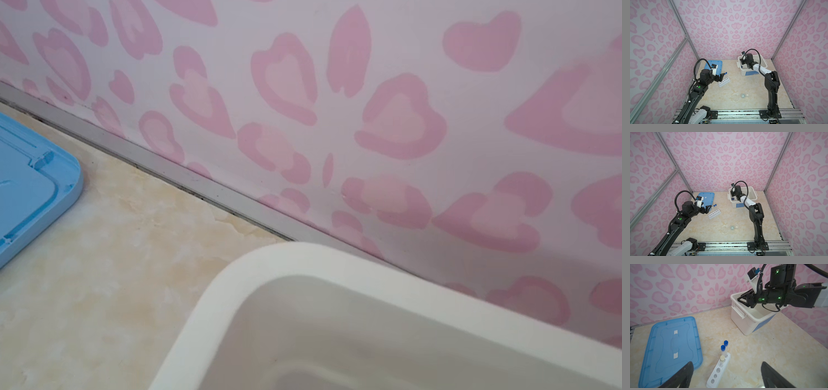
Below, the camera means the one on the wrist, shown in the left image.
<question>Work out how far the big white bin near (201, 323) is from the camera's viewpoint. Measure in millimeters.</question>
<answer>~111mm</answer>
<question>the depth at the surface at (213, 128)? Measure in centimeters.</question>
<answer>~35.1cm</answer>
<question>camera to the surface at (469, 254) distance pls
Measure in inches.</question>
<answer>~12.2in</answer>
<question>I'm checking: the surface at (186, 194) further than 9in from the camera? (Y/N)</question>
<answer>Y</answer>
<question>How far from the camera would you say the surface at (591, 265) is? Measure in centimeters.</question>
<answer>~26.6cm</answer>
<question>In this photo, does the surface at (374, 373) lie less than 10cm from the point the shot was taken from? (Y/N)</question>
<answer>N</answer>
